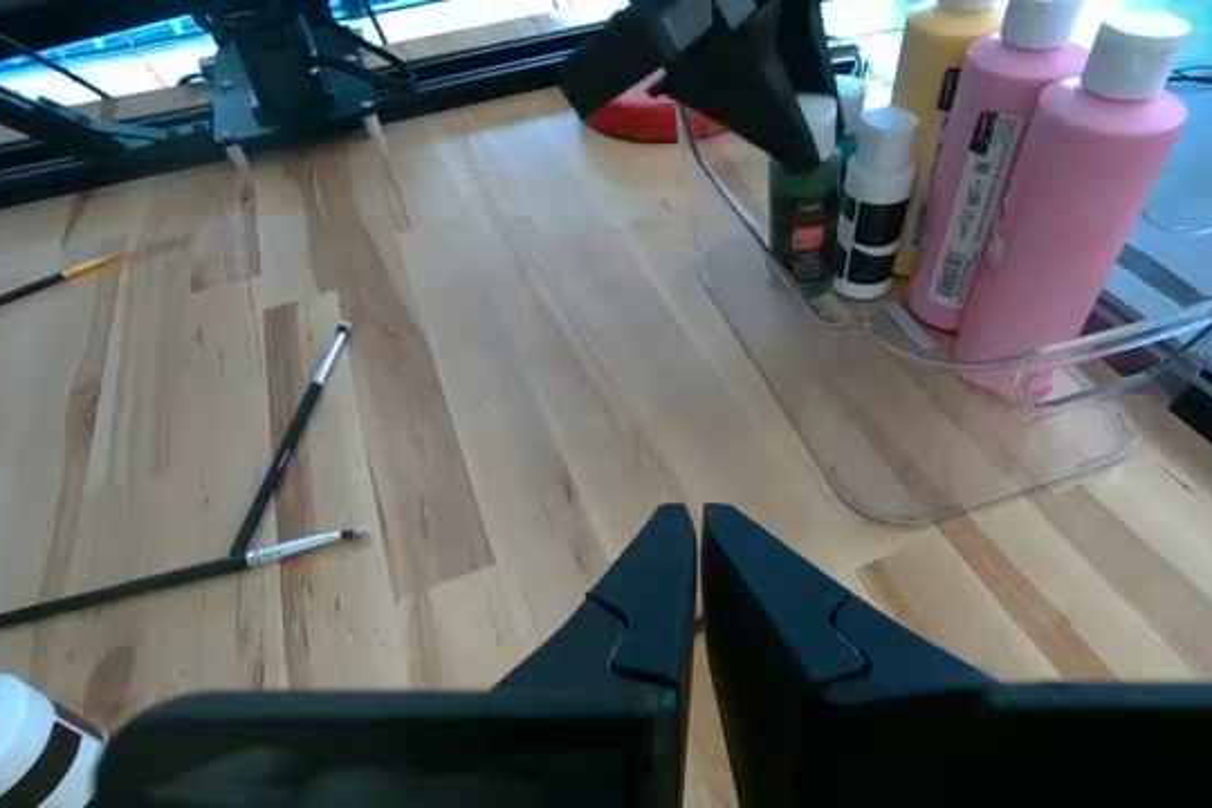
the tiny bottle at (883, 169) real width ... 32 millimetres.
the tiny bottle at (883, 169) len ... 102 millimetres.
